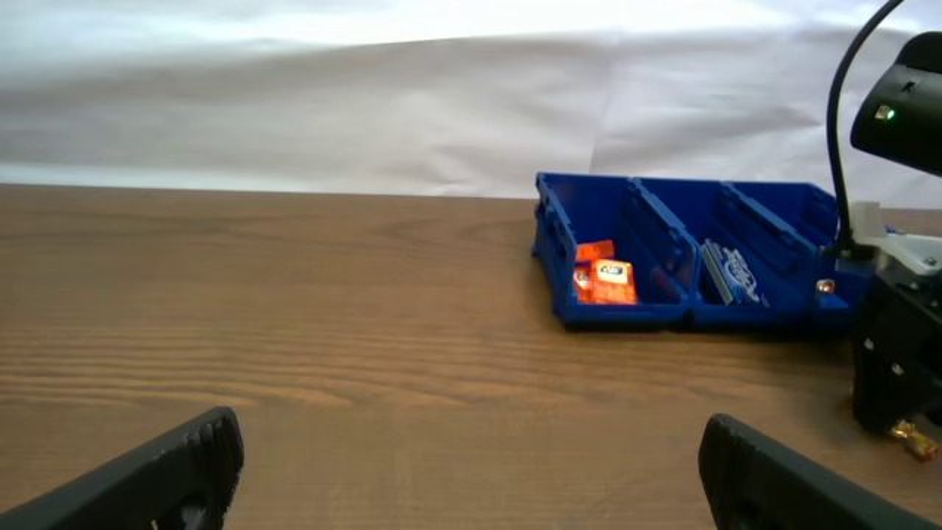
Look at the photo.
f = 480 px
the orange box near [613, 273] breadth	0.035 meters.
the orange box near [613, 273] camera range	0.414 meters.
